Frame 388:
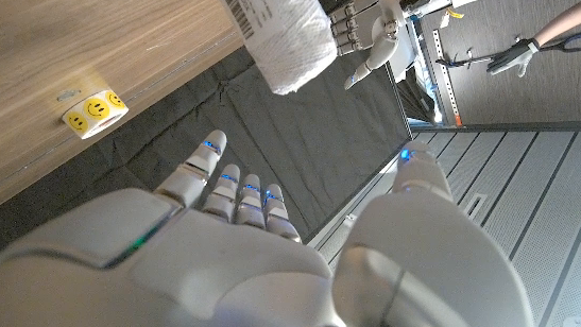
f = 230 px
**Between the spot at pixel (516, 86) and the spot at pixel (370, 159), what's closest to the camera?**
spot at pixel (370, 159)

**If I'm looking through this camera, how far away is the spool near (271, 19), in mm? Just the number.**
128

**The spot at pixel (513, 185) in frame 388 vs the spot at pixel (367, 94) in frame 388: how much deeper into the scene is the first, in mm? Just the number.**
386

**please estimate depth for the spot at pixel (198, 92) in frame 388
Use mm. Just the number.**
823

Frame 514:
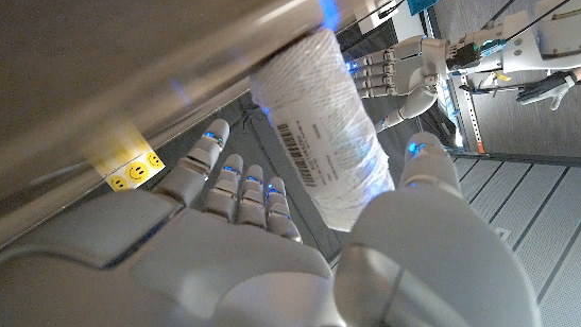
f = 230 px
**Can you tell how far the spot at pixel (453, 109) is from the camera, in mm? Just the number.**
2183

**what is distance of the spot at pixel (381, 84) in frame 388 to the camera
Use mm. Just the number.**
1190

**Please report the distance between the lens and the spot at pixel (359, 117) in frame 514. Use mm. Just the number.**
119

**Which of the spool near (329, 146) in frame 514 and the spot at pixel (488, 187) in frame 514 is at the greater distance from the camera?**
spot at pixel (488, 187) in frame 514

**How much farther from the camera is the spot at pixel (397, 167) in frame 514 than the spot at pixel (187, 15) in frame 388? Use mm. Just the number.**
957

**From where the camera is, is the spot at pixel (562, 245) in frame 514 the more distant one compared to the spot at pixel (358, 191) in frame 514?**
Yes.

